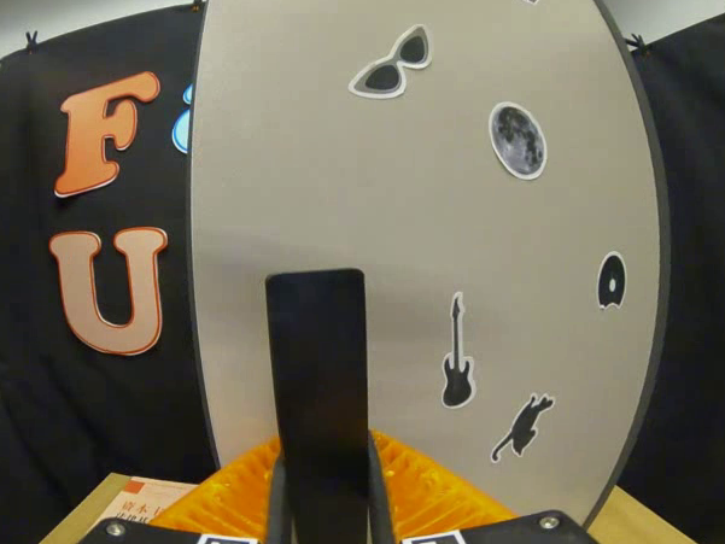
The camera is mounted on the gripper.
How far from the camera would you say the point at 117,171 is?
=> 0.646 m
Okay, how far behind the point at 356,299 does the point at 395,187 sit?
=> 0.030 m
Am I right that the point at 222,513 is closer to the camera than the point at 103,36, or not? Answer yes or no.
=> yes
